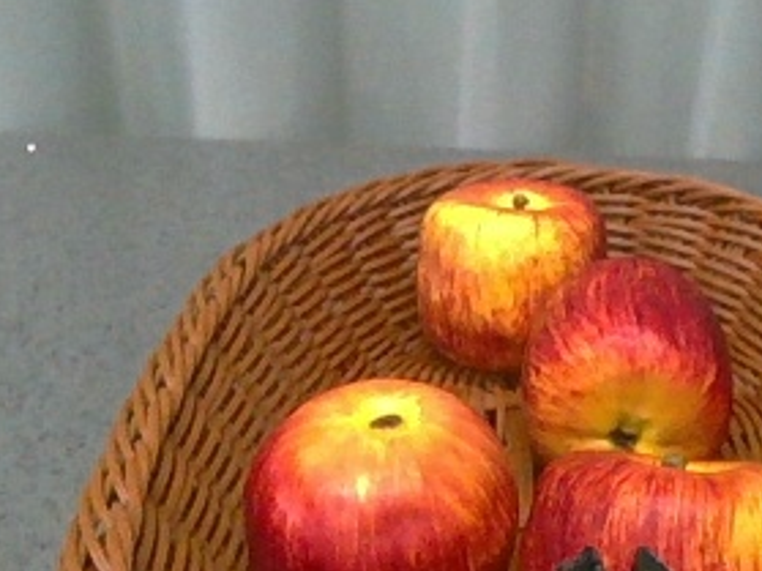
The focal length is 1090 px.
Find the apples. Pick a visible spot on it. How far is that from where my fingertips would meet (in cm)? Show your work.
Where the fingertips would meet: pixel (592, 569), depth ≈ 10.2 cm
Apples: pixel (386, 525), depth ≈ 24.5 cm
Ahead = object depth - fingertip depth = 24.5 - 10.2 = 14.3 cm
Right of the fingertips ≈ -3.4 cm
Down from the fingertips ≈ 2.1 cm
Total distance = √(ahead² + right² + down²) = √(14.3² + (-3.4)² + 2.1²) = 14.8 cm
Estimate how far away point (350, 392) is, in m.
0.275
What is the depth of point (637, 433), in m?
0.324
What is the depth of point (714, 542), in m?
0.229
